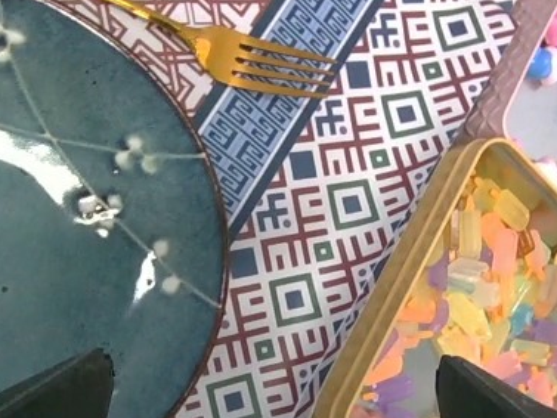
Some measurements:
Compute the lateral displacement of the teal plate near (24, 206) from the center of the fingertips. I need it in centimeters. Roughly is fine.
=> left 11 cm
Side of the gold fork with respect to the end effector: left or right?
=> left
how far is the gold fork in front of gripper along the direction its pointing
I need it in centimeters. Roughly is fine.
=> 19 cm
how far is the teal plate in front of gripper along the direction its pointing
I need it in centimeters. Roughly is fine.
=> 10 cm
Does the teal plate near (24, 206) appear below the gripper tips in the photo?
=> no
